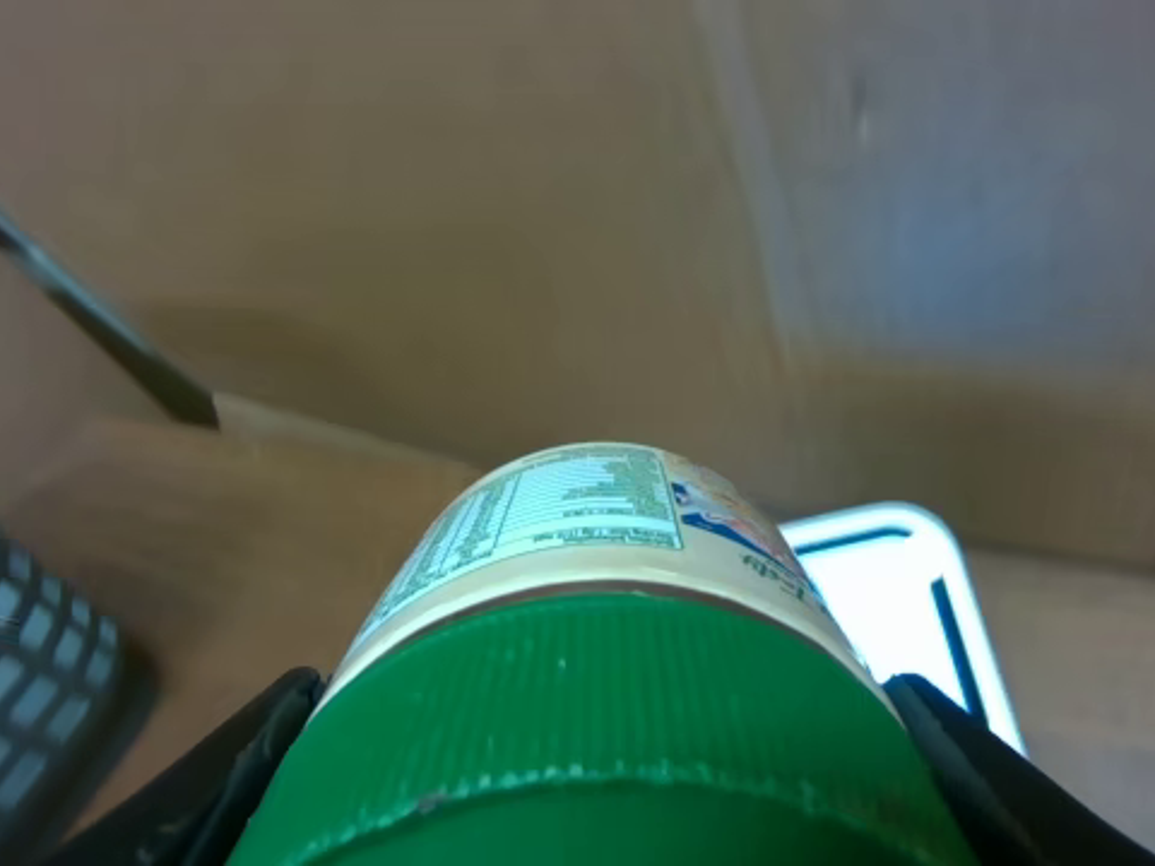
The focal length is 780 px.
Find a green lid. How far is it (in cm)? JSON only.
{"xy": [612, 730], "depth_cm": 5.9}
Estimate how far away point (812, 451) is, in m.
0.374
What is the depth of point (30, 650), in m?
0.401
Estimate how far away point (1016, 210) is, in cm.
23.8
